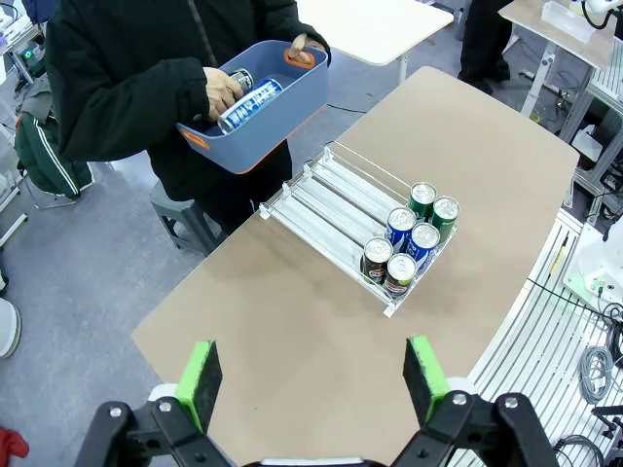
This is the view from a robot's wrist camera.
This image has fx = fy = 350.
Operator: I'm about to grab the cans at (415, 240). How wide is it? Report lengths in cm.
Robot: 4.9 centimeters
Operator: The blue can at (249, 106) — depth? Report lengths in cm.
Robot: 57.8 centimeters
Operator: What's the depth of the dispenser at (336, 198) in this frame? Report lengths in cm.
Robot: 81.6 centimeters
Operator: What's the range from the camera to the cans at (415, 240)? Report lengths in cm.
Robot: 59.7 centimeters
